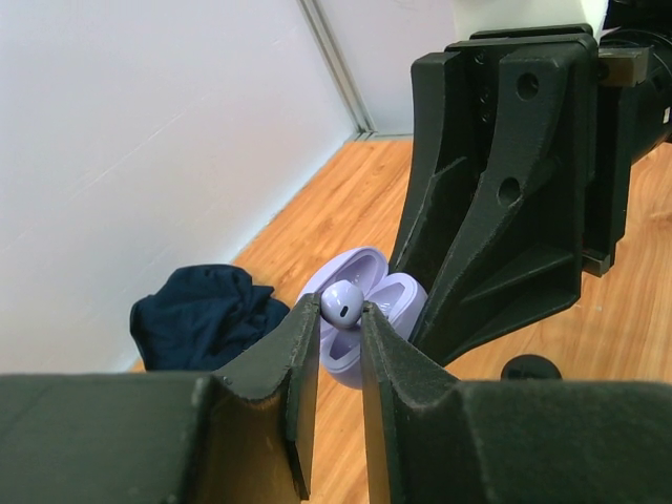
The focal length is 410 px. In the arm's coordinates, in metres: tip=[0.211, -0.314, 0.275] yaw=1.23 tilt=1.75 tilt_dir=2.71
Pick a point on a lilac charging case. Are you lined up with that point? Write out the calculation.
Lilac charging case: at (397, 294)
Where the gripper would land, going straight down: (340, 306)
Gap right in the image ≈ 0.018 m
Gap up in the image ≈ 0.012 m
Image right, in the arm's axes = (cos(yaw), sin(yaw)) = (cos(1.23), sin(1.23)) = (0.334, 0.942)
Image up, in the arm's axes = (-sin(yaw), cos(yaw)) = (-0.942, 0.334)
Move = gap right × image right + gap up × image up = 0.018 × (0.334, 0.942) + 0.012 × (-0.942, 0.334) = (-0.005, 0.021) m
New position = tip + move = (0.211, -0.314) + (-0.005, 0.021) = (0.206, -0.293) m
Distance to move = √((-0.005)² + 0.021²) = 0.022 m
Lined up (within 0.02 m)? 0.022 ≥ 0.02, so no
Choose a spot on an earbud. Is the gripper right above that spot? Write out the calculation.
Earbud: at (341, 305)
Where the gripper would land, going straight down: (340, 306)
Gap right in the image ≈ 0.005 m
Gap up in the image ≈ -0.008 m
Image right, in the arm's axes = (cos(yaw), sin(yaw)) = (cos(1.23), sin(1.23)) = (0.334, 0.942)
Image up, in the arm's axes = (-sin(yaw), cos(yaw)) = (-0.942, 0.334)
Move = gap right × image right + gap up × image up = 0.005 × (0.334, 0.942) + (-0.008) × (-0.942, 0.334) = (0.009, 0.002) m
New position = tip + move = (0.211, -0.314) + (0.009, 0.002) = (0.220, -0.312) m
Distance to move = √(0.009² + 0.002²) = 0.009 m
Lined up (within 0.02 m)? 0.009 < 0.02, so yes
